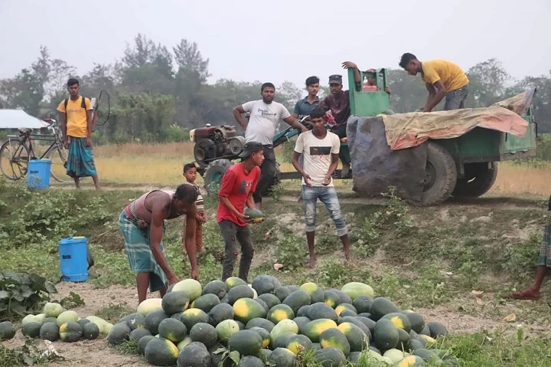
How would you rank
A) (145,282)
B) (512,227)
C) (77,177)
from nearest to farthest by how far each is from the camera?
(145,282), (512,227), (77,177)

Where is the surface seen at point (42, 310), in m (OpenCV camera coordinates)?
(-2.23, 1.22, 6.00)

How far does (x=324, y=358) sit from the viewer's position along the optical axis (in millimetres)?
3744

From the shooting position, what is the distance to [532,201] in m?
9.01

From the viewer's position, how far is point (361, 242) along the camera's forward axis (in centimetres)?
881

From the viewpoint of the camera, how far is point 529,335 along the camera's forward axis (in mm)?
5473

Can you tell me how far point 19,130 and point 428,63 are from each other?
1003 cm

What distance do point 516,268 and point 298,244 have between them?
117 inches

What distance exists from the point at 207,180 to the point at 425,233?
13.6ft

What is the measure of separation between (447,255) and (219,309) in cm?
470

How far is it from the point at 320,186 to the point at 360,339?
419cm

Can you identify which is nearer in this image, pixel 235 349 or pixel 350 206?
pixel 235 349

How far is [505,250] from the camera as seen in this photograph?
7723 millimetres

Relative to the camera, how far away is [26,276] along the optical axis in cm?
621

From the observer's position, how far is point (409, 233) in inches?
342

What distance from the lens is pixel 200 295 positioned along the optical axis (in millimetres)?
4473

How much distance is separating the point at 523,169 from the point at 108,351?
1298 cm

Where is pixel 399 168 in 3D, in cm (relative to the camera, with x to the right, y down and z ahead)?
(177, -22, 897)

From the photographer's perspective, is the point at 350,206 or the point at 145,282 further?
the point at 350,206

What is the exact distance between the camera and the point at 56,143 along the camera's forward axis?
588 inches

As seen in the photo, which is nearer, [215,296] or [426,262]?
[215,296]

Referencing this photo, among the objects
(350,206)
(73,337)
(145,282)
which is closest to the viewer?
(73,337)

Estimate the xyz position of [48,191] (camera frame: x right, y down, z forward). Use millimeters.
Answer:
(-4698, 174, 12961)
